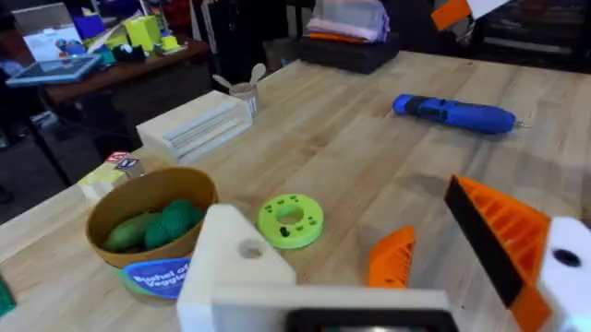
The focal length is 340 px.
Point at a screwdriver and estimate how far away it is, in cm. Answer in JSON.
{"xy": [485, 119], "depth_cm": 57.3}
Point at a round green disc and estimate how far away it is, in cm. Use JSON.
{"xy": [290, 221], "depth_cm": 46.1}
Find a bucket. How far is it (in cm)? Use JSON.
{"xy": [150, 270], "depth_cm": 33.0}
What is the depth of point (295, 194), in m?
0.513
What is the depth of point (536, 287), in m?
0.103
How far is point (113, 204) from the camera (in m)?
0.396
